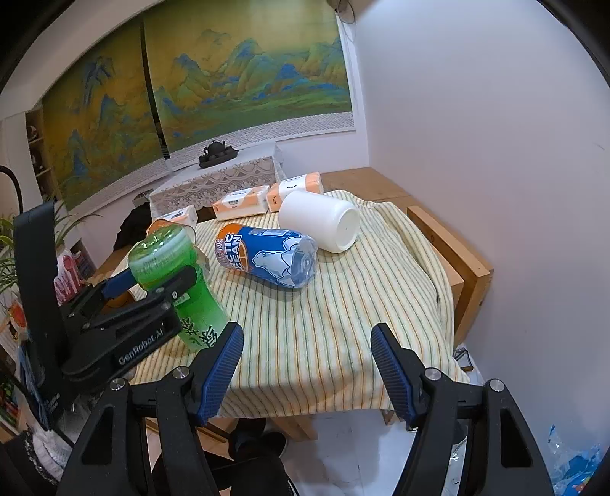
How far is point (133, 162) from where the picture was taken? 56.2 inches
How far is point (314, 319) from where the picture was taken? 9.4 inches
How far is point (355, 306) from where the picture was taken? 9.4 inches
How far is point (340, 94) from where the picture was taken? 54.8 inches
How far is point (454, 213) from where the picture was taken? 33.2 inches
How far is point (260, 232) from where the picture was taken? 10.7 inches
